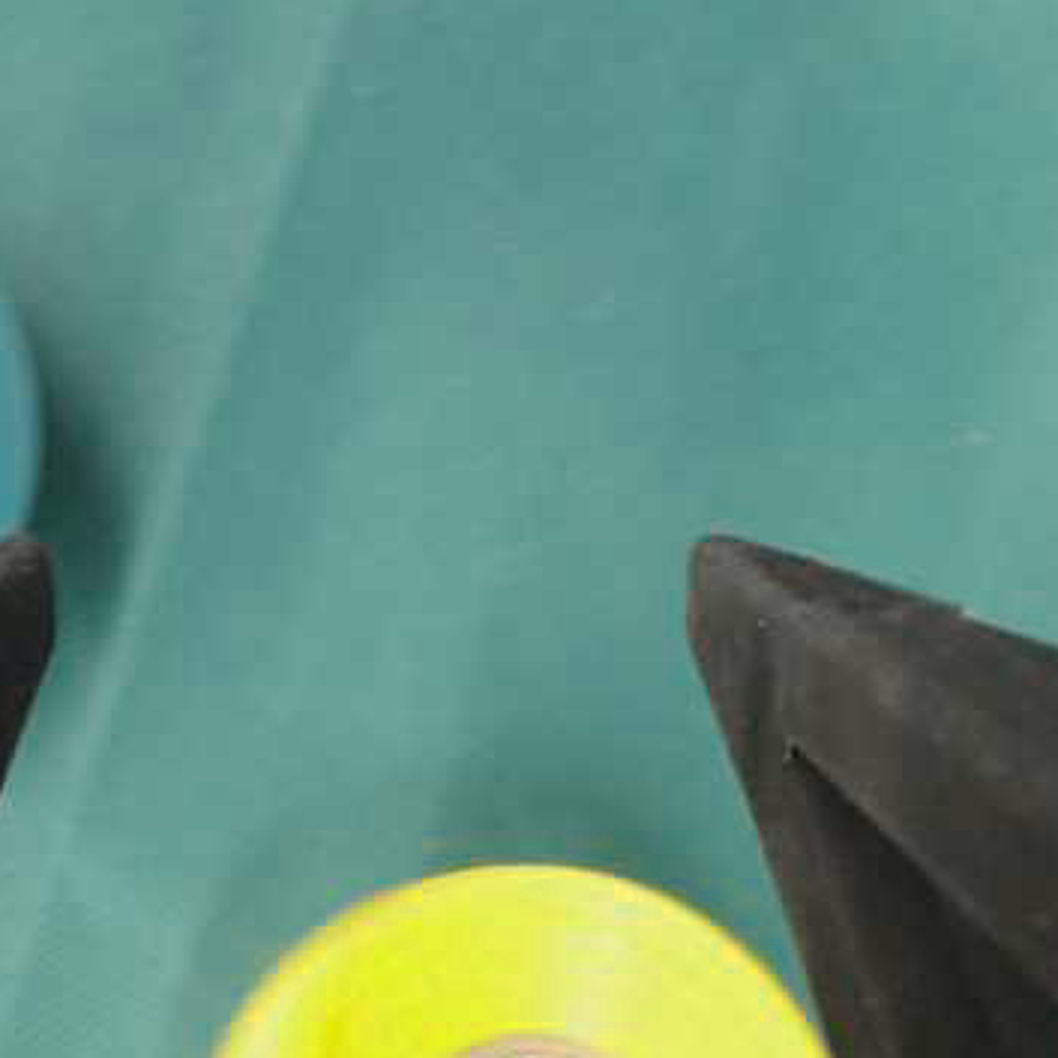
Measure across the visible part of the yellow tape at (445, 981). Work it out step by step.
True span ≈ 6.2 cm
Edge pixels: (244, 1008), (795, 1008)
Apparent span = 795 − 244 = 551 px
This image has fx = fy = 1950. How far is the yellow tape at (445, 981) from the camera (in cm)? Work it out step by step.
Distance = focal length × true span / apparent span = 1950 × 6.2 / 551 = 21.9 cm
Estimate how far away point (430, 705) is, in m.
0.24
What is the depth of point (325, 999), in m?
0.21
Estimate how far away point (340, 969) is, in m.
0.21
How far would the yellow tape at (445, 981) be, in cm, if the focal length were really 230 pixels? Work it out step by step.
Distance = focal length × true span / apparent span = 230 × 6.2 / 551 = 2.6 cm
